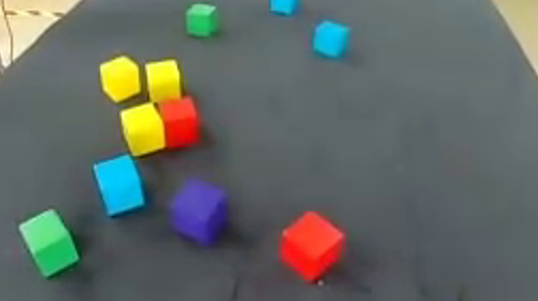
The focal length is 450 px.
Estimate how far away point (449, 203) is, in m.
0.358
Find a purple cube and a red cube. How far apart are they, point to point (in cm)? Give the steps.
Purple cube: pixel (201, 203), depth ≈ 30.7 cm
Red cube: pixel (310, 246), depth ≈ 29.0 cm
Difference in the image plane ≈ 7.8 cm
Depth difference = 30.7 - 29.0 = 1.7 cm
Total distance = sqrt(difference in the image plane^2 + depth difference^2) = sqrt(7.8^2 + 1.7^2) = 8.0 cm
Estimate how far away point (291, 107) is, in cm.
44.1
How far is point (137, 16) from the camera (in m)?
0.581
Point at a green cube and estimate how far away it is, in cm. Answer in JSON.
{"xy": [50, 242], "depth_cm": 27.0}
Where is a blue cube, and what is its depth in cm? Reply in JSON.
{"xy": [116, 176], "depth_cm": 32.1}
